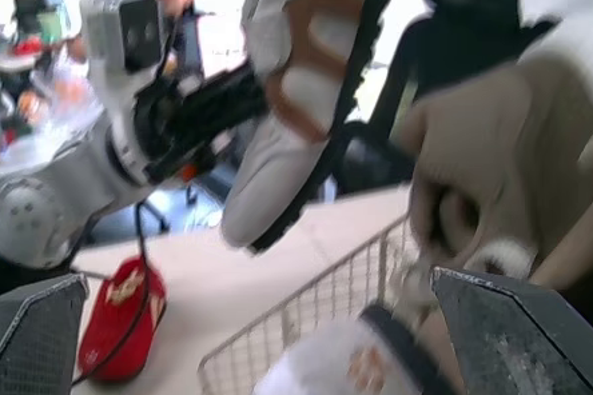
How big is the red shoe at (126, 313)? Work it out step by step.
Actual size ≈ 13.1 cm
Edge pixels: (102, 382), (144, 265)
Apparent size = √((144 - 102)² + (382 - 265)²) = 124 px
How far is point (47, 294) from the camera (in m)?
0.086
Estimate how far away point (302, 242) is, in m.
0.716
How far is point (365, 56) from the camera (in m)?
0.239
